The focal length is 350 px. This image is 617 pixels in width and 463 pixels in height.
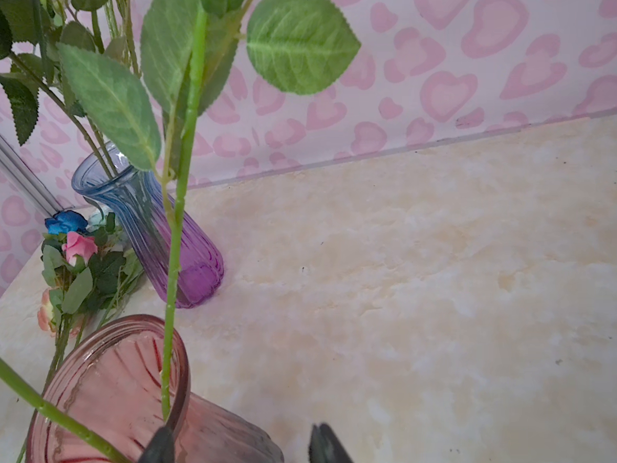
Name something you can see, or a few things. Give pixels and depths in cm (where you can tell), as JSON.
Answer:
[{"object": "purple vase", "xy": [170, 255]}, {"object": "ribbed pink vase", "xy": [109, 343], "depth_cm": 20.5}]

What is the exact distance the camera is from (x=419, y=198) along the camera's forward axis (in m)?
0.53

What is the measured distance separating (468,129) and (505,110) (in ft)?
0.16

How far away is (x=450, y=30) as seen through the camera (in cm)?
51.9

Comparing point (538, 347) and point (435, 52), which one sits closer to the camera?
point (538, 347)

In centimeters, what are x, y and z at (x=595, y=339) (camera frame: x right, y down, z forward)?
(24.4, 9.0, 36.0)

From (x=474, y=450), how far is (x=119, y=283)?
502mm

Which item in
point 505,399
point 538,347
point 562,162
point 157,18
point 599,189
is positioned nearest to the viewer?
point 157,18

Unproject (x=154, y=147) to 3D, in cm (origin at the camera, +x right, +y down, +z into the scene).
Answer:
(-6.3, -3.2, 13.5)

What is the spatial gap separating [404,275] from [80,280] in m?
0.46

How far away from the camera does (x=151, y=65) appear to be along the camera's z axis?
12.5cm

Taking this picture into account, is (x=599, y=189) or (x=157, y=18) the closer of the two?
(x=157, y=18)

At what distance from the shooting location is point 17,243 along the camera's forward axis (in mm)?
732

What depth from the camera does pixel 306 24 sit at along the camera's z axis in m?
0.14

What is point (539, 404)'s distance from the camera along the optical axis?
333mm

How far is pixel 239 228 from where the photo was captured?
0.57m

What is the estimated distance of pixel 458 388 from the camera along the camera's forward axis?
0.35 metres

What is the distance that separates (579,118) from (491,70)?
143 millimetres
